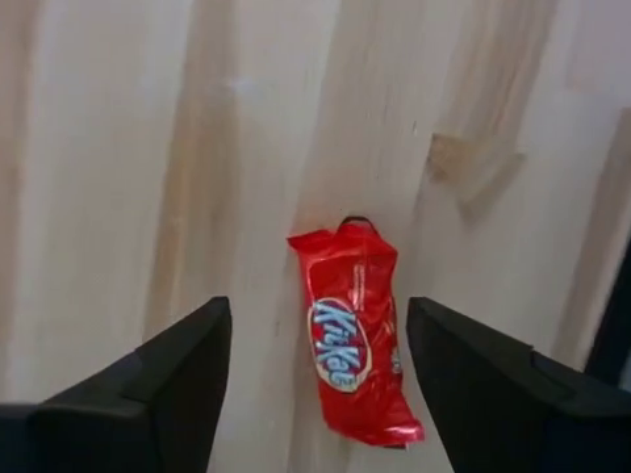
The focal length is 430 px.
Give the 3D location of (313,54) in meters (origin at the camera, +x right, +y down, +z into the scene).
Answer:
(-0.001, -0.061, 0.142)

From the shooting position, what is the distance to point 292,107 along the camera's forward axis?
14.5 cm

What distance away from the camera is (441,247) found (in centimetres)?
17.0

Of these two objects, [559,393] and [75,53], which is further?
[75,53]

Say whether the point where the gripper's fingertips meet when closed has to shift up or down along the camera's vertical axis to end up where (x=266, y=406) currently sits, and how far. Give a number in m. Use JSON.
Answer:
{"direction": "down", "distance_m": 0.049}

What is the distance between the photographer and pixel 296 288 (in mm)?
161

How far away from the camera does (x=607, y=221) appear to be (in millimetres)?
184

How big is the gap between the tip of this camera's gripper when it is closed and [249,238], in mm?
53

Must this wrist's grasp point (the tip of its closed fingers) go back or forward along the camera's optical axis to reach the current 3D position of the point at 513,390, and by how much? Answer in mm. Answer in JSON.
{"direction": "back", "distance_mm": 43}

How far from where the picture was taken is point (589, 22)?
161 millimetres

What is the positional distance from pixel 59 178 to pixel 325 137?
9.0cm

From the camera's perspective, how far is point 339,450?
0.183 m

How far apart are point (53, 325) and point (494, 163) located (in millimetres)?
173

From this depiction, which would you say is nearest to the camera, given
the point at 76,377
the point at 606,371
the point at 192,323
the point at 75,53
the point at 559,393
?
the point at 559,393

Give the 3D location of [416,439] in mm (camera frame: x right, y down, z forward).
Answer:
(35, 72, 152)

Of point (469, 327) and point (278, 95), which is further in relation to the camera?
point (278, 95)

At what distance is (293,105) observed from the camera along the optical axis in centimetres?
14.5

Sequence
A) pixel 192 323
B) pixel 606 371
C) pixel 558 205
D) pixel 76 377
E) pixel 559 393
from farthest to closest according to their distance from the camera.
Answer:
pixel 606 371, pixel 558 205, pixel 76 377, pixel 192 323, pixel 559 393

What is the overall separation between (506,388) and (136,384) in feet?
0.188

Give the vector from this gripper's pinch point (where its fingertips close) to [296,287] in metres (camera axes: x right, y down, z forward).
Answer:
(-0.009, -0.001, 0.051)

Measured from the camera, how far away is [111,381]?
2.43 inches

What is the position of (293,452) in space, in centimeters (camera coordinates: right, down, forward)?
(-0.9, 9.1, 17.8)

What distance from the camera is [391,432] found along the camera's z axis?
5.85 inches

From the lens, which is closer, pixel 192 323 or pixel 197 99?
pixel 192 323

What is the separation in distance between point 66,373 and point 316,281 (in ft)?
0.325

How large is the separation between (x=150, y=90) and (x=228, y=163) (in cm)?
3.4

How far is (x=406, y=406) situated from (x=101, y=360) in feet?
0.366
